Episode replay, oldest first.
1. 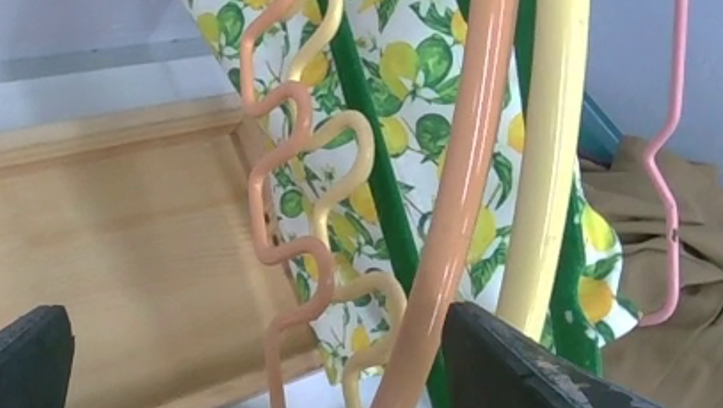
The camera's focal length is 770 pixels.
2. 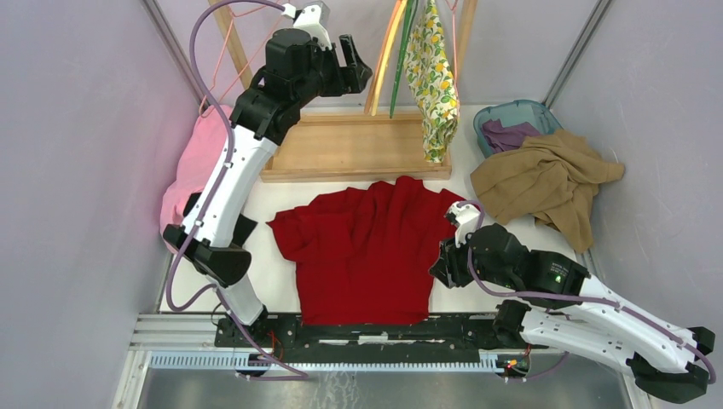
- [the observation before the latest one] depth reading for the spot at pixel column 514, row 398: 0.108 metres
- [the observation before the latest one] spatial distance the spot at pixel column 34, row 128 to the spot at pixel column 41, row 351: 0.478 metres
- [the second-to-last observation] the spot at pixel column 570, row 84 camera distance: 0.165 metres
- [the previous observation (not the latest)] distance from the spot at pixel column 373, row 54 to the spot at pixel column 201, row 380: 0.309 metres
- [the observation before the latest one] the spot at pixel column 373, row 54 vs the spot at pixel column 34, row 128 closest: the spot at pixel column 373, row 54
